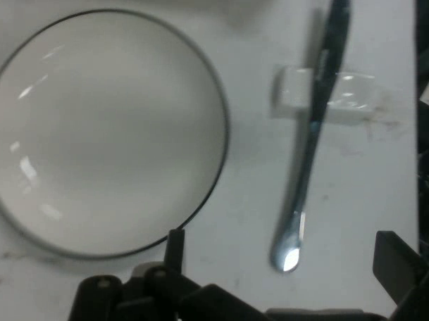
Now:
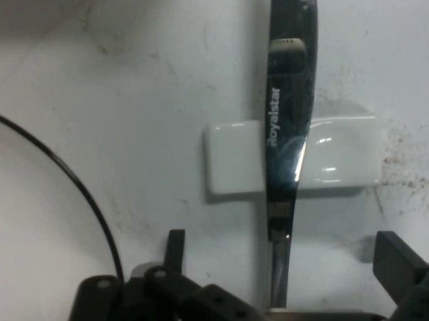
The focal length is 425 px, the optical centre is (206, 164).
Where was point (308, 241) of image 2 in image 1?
[327, 147]
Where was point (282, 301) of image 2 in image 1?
[308, 176]
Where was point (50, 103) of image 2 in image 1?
[196, 45]
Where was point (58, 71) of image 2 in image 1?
[204, 29]
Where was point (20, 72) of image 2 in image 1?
[184, 25]
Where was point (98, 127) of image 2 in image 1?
[220, 62]
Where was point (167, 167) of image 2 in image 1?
[253, 91]
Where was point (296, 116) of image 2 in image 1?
[333, 66]
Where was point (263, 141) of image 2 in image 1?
[312, 80]
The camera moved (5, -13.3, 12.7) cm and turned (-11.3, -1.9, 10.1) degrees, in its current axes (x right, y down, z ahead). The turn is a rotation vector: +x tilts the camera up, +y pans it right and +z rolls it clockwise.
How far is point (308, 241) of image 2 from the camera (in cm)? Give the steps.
Match in image 1: (327, 147)
Lens distortion: small
Corrected for the turn = (327, 147) rotated by (11.3, 1.9, -10.1) degrees = (334, 38)
Shift in y = 38 - 241 = -203 px
Pixels from centre = 38 - 164 = -126 px
Depth = (focal length * move down - pixels from centre * move ahead) / shift = (425 * (-13.3) - (-126) * 12.7) / (-203) = (-5652.5 - (-1600.2)) / (-203) = -4052.3 / (-203) = 20.0 cm
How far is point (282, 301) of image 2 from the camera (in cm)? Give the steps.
Match in image 1: (308, 176)
Lens distortion: small
Corrected for the turn = (308, 176) rotated by (11.3, 1.9, -10.1) degrees = (318, 72)
Shift in y = 72 - 301 = -229 px
Pixels from centre = 72 - 164 = -92 px
Depth = (focal length * move down - pixels from centre * move ahead) / shift = (425 * (-13.3) - (-92) * 12.7) / (-229) = (-5652.5 - (-1168.4)) / (-229) = -4484.1 / (-229) = 19.6 cm
